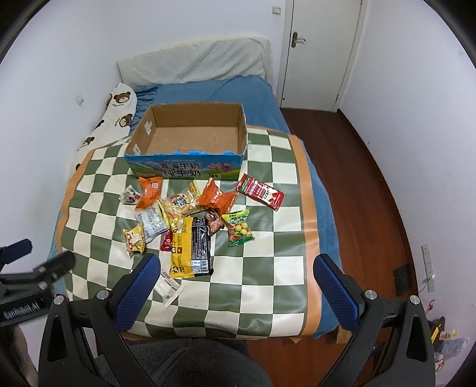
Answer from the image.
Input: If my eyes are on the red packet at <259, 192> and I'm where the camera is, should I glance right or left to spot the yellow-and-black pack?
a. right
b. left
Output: b. left
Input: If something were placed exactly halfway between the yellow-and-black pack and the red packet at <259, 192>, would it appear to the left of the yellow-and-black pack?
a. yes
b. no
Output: b. no
